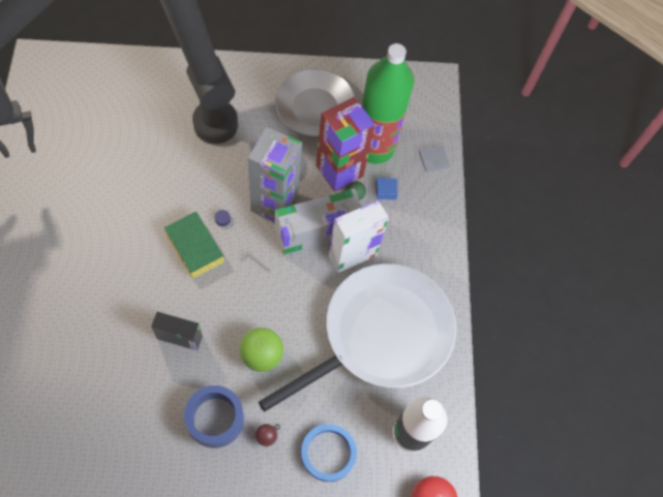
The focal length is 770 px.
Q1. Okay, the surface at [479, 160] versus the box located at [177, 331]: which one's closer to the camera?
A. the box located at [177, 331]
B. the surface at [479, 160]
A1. A

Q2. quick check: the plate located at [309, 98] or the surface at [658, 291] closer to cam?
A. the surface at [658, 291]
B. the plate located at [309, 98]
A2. B

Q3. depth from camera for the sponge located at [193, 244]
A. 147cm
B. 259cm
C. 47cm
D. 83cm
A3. A

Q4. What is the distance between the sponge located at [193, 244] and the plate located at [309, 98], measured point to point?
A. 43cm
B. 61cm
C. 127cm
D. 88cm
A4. A

